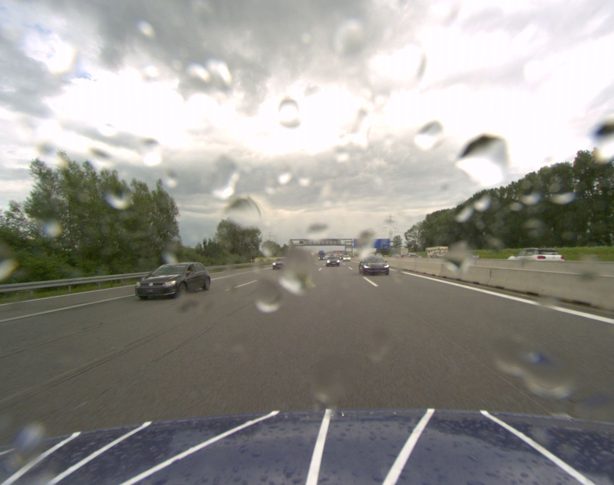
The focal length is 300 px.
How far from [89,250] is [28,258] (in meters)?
5.02

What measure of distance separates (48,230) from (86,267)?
6274mm

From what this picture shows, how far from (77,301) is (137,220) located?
1384 cm

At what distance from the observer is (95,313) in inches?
409

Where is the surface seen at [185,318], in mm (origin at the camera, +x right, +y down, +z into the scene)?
(-3407, 2184, 8826)

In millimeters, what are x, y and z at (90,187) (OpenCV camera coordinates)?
(-14749, -3664, 22314)

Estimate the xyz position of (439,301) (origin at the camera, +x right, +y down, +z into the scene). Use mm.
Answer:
(4561, 1998, 9837)

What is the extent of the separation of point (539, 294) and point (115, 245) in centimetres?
2588

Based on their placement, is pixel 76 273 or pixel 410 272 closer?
pixel 76 273

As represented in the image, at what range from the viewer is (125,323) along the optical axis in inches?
334

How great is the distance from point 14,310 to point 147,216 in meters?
16.1

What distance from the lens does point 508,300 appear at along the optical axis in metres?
9.54

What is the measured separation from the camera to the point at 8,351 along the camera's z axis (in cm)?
631

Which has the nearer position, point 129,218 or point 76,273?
point 76,273

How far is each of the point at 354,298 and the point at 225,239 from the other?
47459mm

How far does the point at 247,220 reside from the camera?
60410 millimetres

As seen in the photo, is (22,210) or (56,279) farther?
(22,210)

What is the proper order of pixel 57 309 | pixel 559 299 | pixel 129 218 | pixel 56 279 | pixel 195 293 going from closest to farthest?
pixel 559 299 → pixel 57 309 → pixel 195 293 → pixel 56 279 → pixel 129 218

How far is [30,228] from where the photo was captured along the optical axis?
22.5 m

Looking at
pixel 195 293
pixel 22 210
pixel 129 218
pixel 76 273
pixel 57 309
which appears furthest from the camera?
pixel 129 218

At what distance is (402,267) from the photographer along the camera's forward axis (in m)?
29.3

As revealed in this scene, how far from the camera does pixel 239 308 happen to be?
33.0ft

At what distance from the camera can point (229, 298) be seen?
42.0 ft
